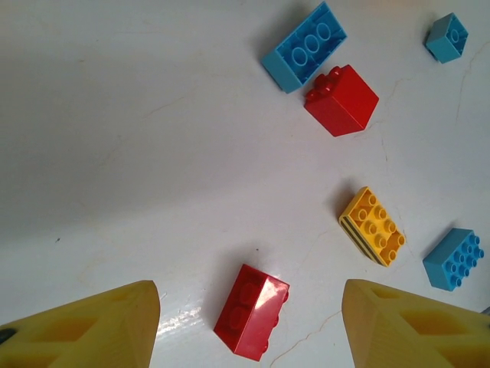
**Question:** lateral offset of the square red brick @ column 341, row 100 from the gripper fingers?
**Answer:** 6.5 cm right

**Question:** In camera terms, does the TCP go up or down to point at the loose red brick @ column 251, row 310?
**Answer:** down

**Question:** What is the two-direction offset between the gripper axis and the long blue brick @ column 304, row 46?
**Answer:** 3.9 cm right, 6.8 cm up

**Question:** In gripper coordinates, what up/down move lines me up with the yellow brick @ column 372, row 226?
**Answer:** 6.1 cm down

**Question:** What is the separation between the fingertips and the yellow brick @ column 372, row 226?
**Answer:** 17.4 cm

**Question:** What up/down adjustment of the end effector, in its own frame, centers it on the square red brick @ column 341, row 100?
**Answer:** 3.3 cm up

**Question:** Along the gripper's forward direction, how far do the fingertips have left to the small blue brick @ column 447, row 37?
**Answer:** 26.4 cm

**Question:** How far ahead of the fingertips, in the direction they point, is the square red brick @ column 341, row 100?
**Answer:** 14.8 cm

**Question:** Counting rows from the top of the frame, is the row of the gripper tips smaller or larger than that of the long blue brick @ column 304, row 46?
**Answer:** larger

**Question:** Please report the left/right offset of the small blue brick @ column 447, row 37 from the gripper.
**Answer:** 19.8 cm right

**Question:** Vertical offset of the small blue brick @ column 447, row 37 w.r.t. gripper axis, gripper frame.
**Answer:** 7.5 cm up

